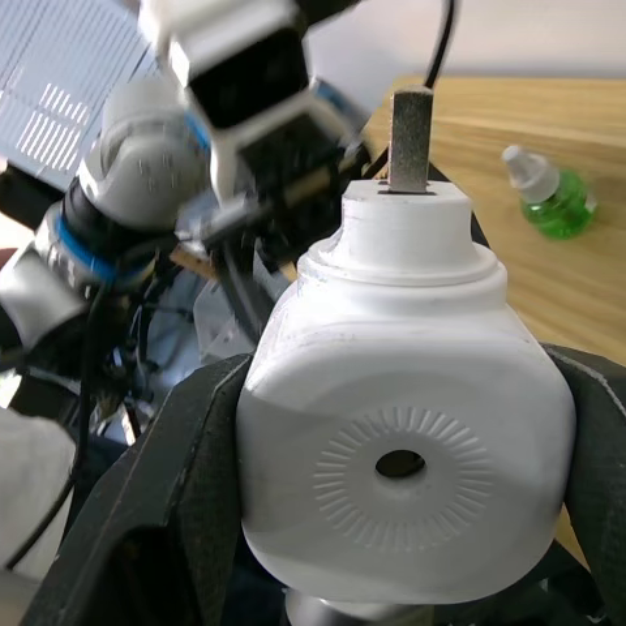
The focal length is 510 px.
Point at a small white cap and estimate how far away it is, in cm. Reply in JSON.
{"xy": [535, 176], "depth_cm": 33.7}
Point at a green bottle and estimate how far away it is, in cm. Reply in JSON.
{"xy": [557, 202], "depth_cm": 34.9}
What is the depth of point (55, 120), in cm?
103.5
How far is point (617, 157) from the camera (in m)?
0.361
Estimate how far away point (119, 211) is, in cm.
26.6
